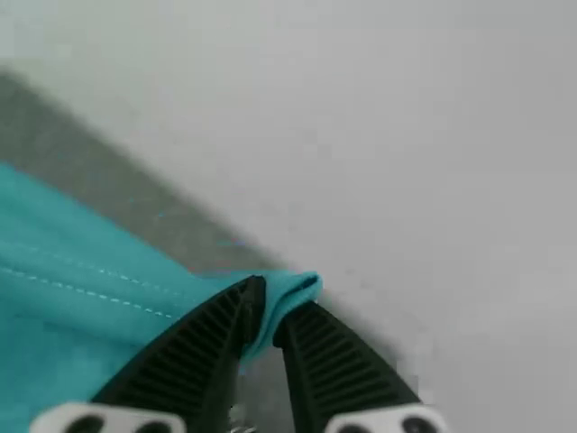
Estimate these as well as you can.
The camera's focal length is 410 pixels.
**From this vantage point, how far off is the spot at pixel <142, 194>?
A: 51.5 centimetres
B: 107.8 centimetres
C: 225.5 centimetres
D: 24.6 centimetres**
A: 51.5 centimetres

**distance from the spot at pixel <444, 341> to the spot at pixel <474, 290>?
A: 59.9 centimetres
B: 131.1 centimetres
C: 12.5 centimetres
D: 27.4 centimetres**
C: 12.5 centimetres

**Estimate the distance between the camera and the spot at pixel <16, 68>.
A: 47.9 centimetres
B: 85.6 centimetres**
A: 47.9 centimetres

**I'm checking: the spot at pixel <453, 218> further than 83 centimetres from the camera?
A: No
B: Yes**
A: No

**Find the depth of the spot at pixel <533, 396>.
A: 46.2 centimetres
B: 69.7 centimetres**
B: 69.7 centimetres

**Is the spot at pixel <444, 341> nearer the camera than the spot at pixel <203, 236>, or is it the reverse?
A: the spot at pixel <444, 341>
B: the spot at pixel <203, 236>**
B: the spot at pixel <203, 236>

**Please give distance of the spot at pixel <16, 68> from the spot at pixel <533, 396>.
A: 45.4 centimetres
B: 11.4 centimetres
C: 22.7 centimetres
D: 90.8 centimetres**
D: 90.8 centimetres

